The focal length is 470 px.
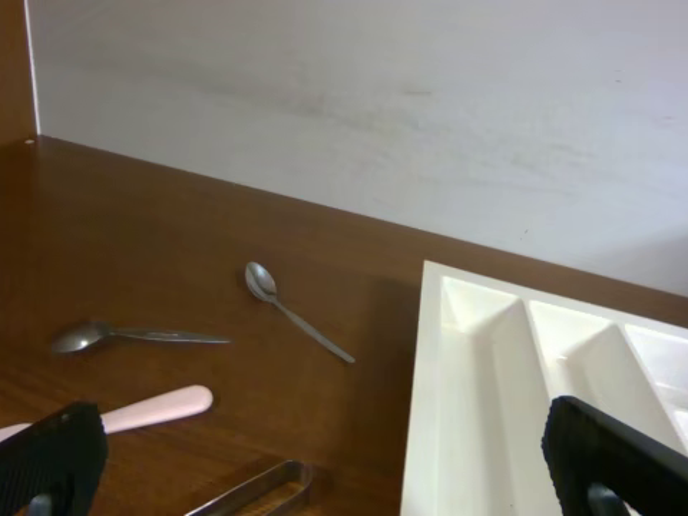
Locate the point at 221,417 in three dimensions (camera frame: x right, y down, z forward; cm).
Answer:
(-8.1, 10.5, 30.3)

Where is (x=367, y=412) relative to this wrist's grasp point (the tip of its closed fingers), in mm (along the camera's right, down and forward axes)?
(21, 76, 237)

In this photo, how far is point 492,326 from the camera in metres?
0.424

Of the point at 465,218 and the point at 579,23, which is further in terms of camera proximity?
the point at 465,218

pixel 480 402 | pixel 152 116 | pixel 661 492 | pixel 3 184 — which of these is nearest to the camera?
pixel 661 492

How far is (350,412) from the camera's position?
1.079 ft

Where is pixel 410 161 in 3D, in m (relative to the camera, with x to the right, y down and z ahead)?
(0.082, -0.120, 0.582)

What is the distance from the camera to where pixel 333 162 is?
60.7 cm

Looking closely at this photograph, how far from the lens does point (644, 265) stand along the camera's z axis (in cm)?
57.2

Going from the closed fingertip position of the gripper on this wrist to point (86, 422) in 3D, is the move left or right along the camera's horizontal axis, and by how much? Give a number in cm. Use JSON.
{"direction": "left", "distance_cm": 4.6}

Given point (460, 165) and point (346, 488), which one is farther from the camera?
point (460, 165)

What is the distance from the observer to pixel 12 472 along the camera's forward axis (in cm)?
6.7

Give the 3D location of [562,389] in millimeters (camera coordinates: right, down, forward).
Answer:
(180, 108, 387)

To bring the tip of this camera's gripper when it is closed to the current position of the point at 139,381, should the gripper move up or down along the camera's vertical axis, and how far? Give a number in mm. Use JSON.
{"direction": "down", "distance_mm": 51}

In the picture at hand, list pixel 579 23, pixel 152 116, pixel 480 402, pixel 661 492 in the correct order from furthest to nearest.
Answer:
pixel 152 116
pixel 579 23
pixel 480 402
pixel 661 492

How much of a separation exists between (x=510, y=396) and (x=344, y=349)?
133 millimetres

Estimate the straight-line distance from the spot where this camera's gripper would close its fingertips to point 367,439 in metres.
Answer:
0.233

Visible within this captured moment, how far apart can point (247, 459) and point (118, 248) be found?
10.77 inches

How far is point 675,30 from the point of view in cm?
46.6

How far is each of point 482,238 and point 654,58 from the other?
258 mm

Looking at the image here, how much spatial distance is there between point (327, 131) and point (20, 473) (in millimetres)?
557

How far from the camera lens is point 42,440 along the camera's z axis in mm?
74

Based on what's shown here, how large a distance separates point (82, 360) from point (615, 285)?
0.580 m

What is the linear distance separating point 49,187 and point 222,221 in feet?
0.700

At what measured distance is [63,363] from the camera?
1.035ft

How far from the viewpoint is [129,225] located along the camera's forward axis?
497 mm
